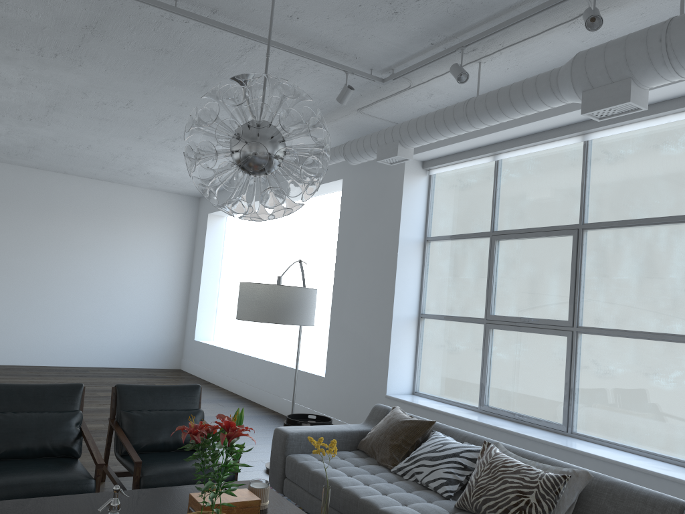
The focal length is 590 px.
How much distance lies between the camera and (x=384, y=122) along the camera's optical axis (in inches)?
230

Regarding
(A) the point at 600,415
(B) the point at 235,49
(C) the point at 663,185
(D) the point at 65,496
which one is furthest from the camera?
(C) the point at 663,185

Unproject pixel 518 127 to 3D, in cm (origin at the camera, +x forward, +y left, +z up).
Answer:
(472, -140, 103)

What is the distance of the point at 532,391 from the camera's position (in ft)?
52.2

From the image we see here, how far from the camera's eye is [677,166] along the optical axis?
60.3 ft

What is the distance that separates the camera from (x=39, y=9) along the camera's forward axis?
406 centimetres

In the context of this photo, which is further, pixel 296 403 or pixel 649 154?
pixel 649 154

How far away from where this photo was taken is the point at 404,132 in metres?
4.78

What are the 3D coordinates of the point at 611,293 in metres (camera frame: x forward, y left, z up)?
(17.20, -7.81, -1.06)

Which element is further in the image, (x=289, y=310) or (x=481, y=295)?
(x=481, y=295)

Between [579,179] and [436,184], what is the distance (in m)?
5.24

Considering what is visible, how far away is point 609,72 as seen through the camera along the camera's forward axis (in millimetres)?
3212

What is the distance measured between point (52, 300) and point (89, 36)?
665 centimetres

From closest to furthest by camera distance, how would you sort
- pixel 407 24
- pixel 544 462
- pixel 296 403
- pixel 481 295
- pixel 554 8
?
pixel 544 462 < pixel 554 8 < pixel 407 24 < pixel 296 403 < pixel 481 295

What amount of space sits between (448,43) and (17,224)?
8276 mm

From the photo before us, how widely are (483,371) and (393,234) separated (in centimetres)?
161

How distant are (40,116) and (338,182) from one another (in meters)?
3.45

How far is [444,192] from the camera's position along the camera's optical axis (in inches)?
621

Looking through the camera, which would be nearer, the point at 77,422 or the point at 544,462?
the point at 544,462

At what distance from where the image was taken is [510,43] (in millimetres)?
3946

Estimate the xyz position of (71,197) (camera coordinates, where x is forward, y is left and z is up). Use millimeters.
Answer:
(10091, 4614, 1007)

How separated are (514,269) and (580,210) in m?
12.1

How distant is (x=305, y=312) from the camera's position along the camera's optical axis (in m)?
3.15
